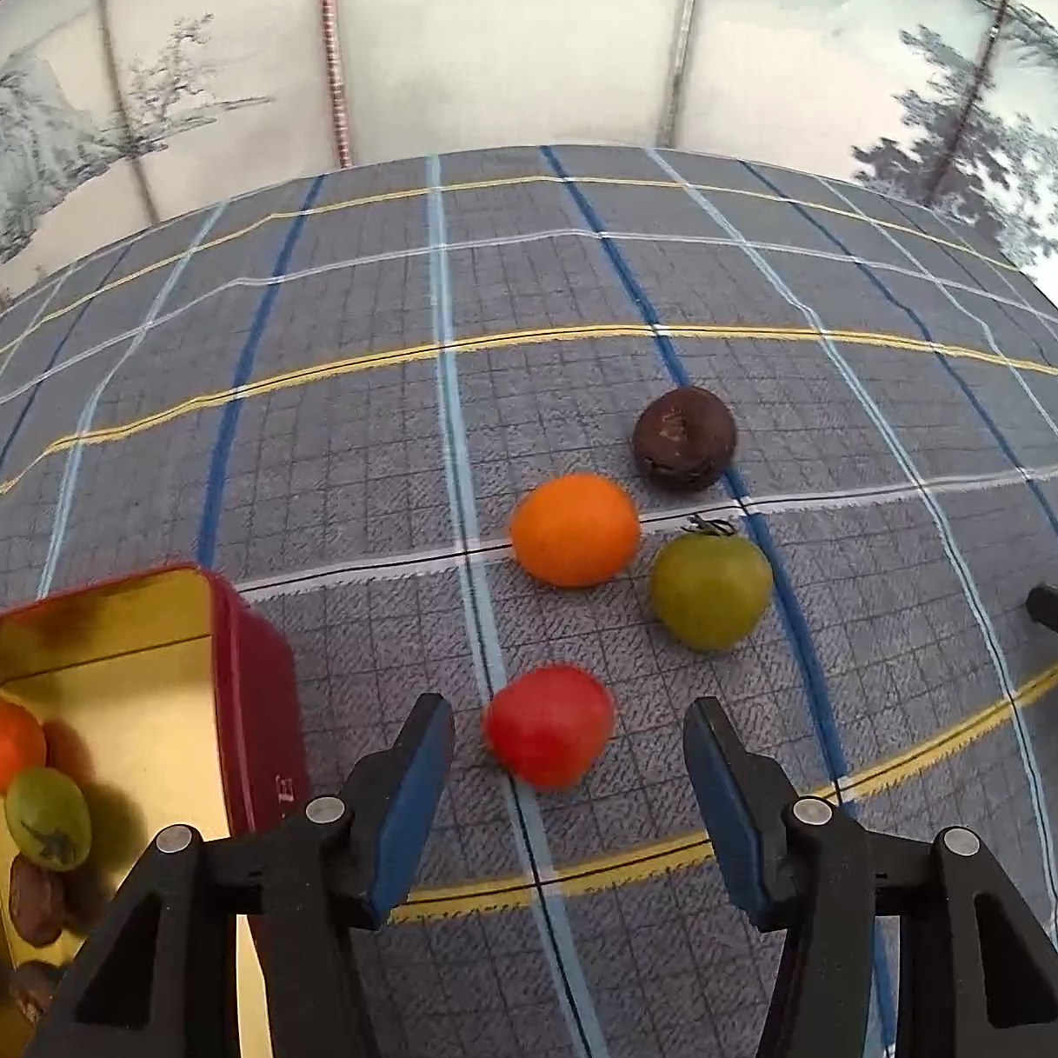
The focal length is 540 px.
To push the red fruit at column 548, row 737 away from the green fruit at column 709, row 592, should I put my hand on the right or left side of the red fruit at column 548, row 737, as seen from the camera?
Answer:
right
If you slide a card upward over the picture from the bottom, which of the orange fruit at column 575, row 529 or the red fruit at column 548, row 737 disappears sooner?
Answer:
the red fruit
